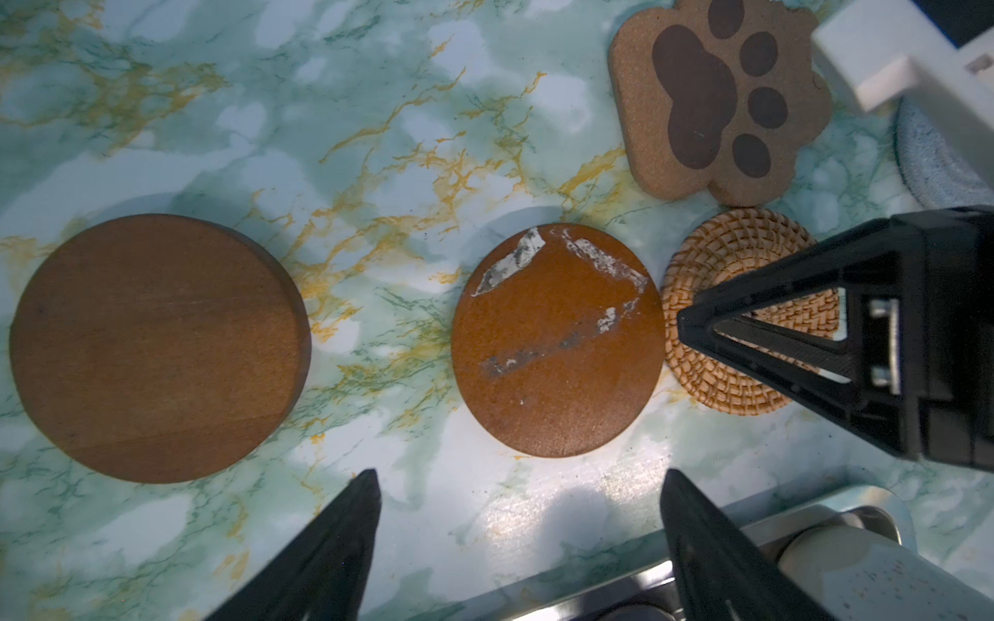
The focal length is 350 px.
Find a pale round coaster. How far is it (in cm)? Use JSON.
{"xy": [930, 162], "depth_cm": 20.2}
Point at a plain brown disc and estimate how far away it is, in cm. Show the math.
Location: (156, 350)
Edges: (121, 479), (197, 220)
Apparent size = √((197 − 121)² + (479 − 220)²) = 270 px
Physical size ≈ 10.9 cm
Distance from the camera = focal length × physical size ÷ apparent size = 350 × 10.9 ÷ 270 = 14.1 cm
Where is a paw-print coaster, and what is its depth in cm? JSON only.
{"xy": [714, 102], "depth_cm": 18.4}
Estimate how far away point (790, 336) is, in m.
0.142
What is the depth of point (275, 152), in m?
0.162
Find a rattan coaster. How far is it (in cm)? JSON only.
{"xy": [741, 247], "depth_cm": 18.6}
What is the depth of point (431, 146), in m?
0.170
